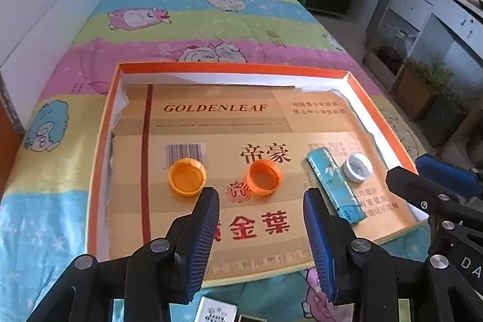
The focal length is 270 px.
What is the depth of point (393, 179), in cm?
16.2
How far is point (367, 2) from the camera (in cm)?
215.9
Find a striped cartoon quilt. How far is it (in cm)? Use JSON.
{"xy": [199, 20], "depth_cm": 44.4}
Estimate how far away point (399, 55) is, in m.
1.456
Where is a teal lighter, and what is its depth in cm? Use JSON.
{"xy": [335, 184], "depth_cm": 23.4}
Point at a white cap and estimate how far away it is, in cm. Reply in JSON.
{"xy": [358, 167], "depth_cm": 26.4}
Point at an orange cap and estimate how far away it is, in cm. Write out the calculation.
Position in the image: (264, 177)
Opposite edges: (247, 172), (280, 182)
Apparent size = √((280 − 247)² + (182 − 172)²) = 34 px
Real size ≈ 3.1 cm
Depth = focal length × real size / apparent size = 270 × 3.1 / 34 = 24.6 cm
